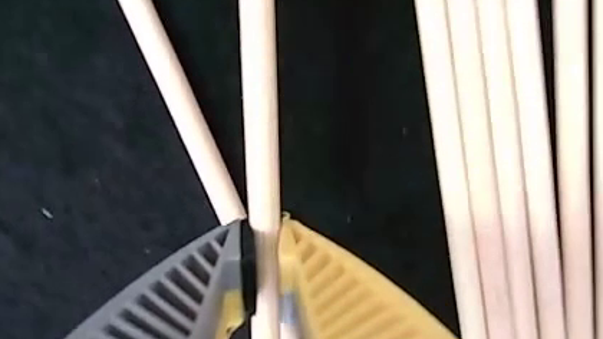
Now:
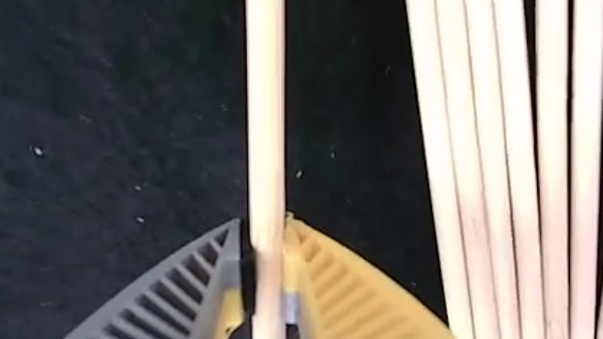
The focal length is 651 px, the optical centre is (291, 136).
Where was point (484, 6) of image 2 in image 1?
[503, 64]
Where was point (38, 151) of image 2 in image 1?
[47, 214]
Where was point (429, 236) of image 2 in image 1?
[451, 300]
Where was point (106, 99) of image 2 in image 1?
[117, 161]
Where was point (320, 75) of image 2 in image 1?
[336, 134]
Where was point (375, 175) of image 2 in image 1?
[393, 237]
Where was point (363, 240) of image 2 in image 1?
hidden
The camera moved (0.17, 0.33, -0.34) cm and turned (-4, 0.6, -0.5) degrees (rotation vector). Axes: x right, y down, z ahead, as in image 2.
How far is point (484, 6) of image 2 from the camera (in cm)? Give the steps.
Same point in image 1: (503, 64)
Lens distortion: small
Corrected for the turn = (503, 64) rotated by (4, -0.6, 0.5) degrees = (498, 20)
Shift in x = 498 - 484 = 14 px
Pixels from centre = 498 - 291 = 207 px
Depth = (focal length × move right - pixels from centre × move ahead) / shift = (651 × 0.17 - 207 × (-0.34)) / 14 = (110.67 - (-70.38)) / 14 = 181.05 / 14 = 12.9 cm
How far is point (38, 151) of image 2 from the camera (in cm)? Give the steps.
Same point in image 1: (47, 214)
Lens distortion: small
Corrected for the turn = (47, 214) rotated by (4, -0.6, 0.5) degrees = (40, 166)
Shift in y = 166 - 151 = 15 px
Pixels from centre = 166 - 136 = 30 px
Depth = (focal length × move down - pixels from centre × move ahead) / shift = (651 × 0.33 - 30 × (-0.34)) / 15 = (214.83 - (-10.2)) / 15 = 225.03 / 15 = 15.0 cm
